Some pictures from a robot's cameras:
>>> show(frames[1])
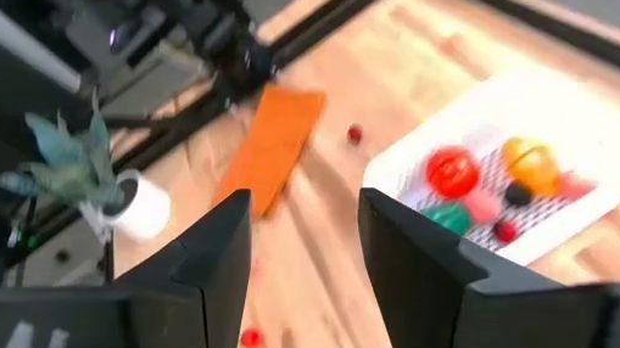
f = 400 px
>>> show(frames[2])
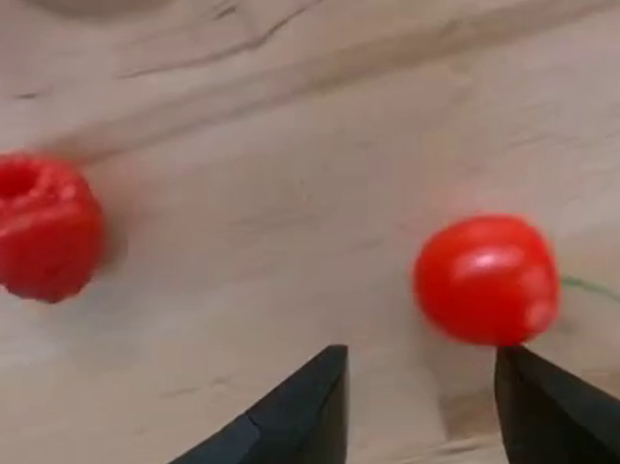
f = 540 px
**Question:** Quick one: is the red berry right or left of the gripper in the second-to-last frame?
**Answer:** right

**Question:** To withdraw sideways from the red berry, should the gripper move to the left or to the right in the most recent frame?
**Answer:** right

